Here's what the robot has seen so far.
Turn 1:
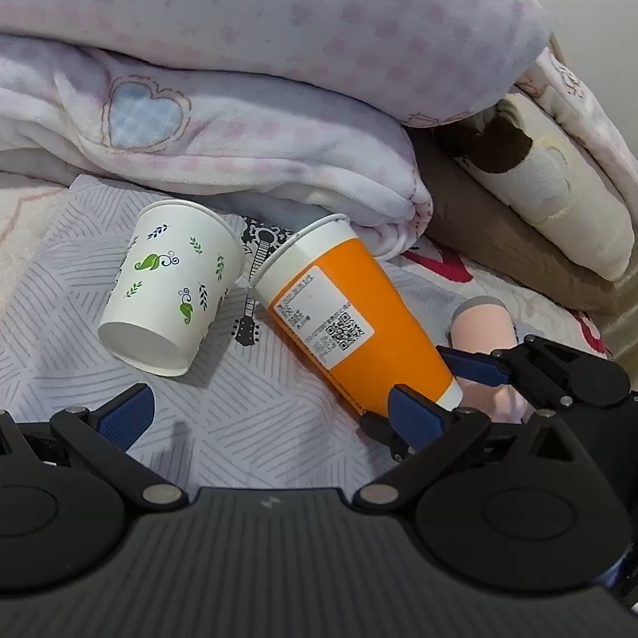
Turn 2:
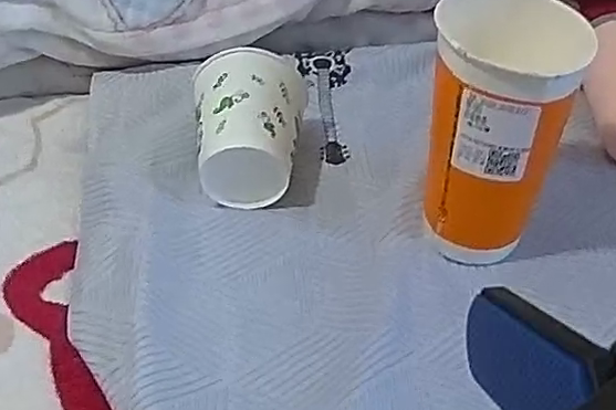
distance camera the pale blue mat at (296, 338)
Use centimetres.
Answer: Approx. 40.7 centimeters
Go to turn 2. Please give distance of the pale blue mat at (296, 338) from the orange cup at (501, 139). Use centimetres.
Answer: Approx. 14.3 centimeters
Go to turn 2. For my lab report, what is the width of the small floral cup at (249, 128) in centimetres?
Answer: Approx. 6.0 centimeters
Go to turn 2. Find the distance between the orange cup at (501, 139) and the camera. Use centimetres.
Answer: Approx. 37.9 centimeters
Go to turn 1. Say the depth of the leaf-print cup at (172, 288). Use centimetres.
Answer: Approx. 17.7 centimeters
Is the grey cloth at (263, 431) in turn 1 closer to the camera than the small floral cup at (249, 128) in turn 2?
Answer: Yes
